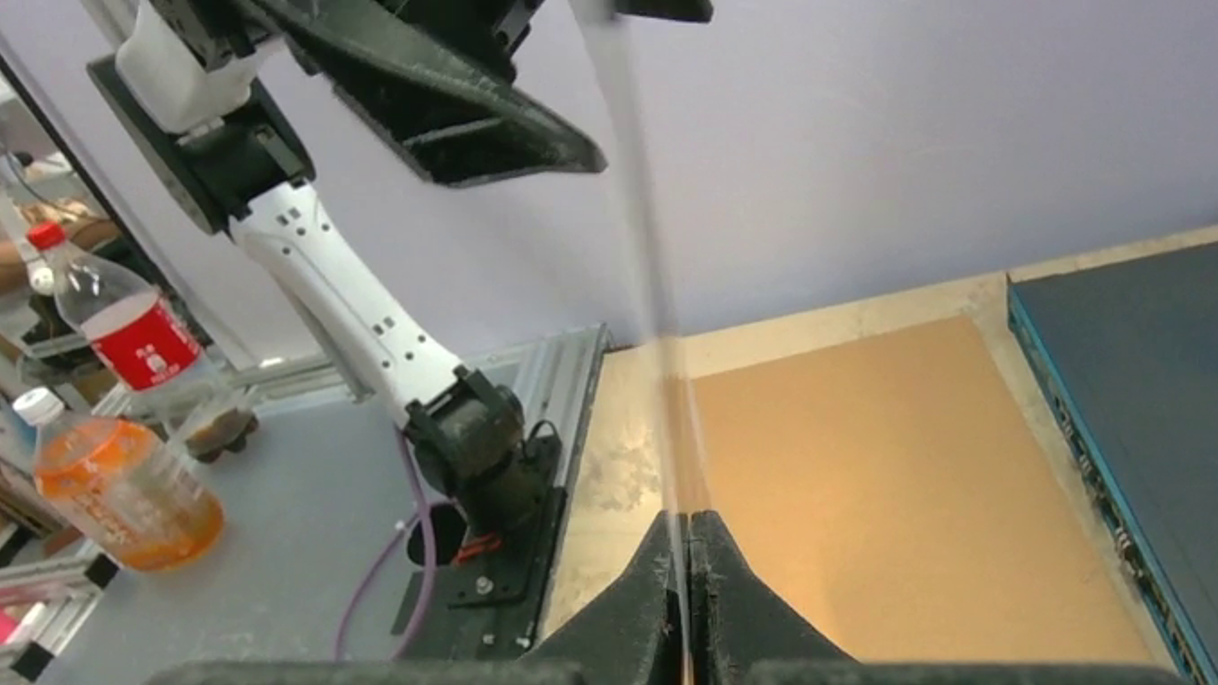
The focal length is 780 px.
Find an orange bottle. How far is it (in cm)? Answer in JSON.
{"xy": [119, 484], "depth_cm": 71.3}
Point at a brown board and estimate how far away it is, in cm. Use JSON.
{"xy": [891, 500], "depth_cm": 60.4}
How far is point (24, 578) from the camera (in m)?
0.791
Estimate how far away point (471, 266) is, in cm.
86.8
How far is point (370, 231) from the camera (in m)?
0.840
